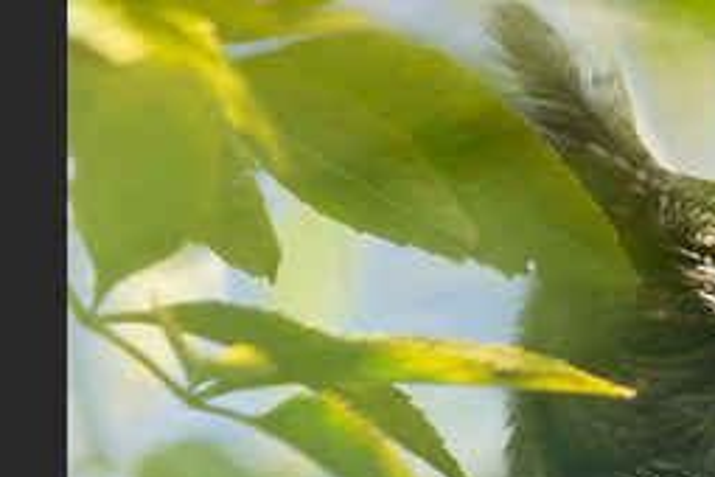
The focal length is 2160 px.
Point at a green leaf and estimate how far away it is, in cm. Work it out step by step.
Position in the image: (357, 357)
Edge pixels: (105, 318), (632, 391)
Size in pixels = sqrt((632 - 105)**2 + (391 - 318)**2) = 532 px
True size ~ 10.0 cm
Depth = focal length * true size / size in pixels = 2160 * 10.0 / 532 = 40.6 cm
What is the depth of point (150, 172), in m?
0.401
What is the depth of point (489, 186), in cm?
42.7
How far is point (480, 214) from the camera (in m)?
0.427
